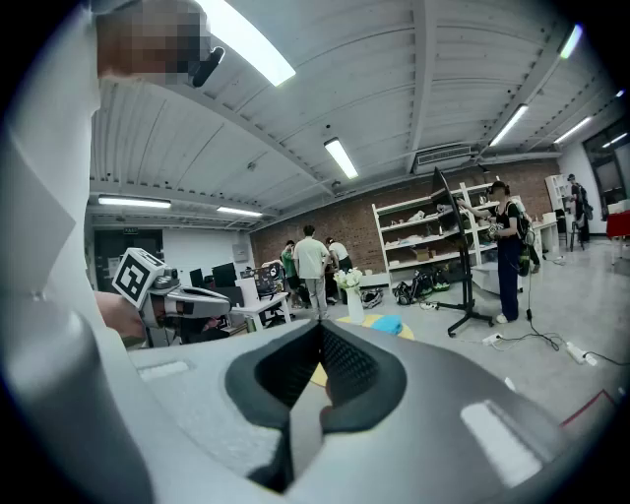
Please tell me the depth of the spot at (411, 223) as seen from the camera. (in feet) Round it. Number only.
9

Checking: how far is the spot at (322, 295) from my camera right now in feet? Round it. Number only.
9

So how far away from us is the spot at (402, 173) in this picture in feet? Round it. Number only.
11

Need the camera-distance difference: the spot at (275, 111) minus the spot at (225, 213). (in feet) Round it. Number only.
-8

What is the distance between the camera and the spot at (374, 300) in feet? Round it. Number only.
9

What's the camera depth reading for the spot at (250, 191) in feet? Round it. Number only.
10

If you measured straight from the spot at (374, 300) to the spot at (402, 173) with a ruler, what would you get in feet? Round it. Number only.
10

